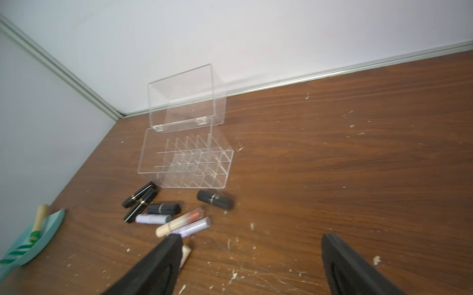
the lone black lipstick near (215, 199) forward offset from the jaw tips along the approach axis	175 mm.
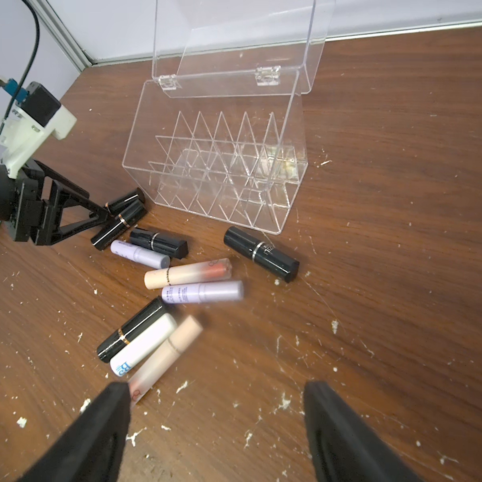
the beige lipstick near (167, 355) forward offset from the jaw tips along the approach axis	116 mm.
